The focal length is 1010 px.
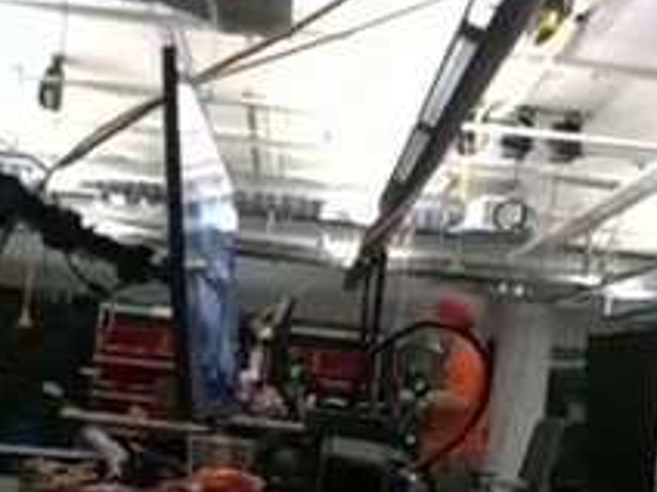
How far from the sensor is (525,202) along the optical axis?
5.678 meters

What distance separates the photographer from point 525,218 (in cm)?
567.7

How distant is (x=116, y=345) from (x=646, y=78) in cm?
348.0

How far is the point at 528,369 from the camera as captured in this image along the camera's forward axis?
19.051 ft

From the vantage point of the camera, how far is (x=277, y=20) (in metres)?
4.156

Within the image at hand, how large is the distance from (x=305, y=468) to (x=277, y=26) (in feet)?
12.014

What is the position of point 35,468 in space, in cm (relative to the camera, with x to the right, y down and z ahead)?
(-35.8, 27.2, 119.0)

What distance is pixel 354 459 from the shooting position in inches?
24.81

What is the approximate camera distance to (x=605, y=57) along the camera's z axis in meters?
4.645

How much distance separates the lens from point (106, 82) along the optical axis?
5.193 meters

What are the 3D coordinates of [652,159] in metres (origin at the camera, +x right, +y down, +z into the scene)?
(1.739, -0.451, 5.558)

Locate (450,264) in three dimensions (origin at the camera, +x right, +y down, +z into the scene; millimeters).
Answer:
(689, 119, 5775)

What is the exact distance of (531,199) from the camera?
18.716ft

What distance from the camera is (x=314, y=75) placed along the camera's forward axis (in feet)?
15.284
